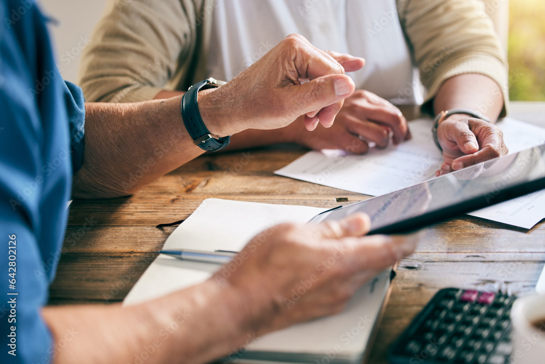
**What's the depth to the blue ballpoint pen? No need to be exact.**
600 mm

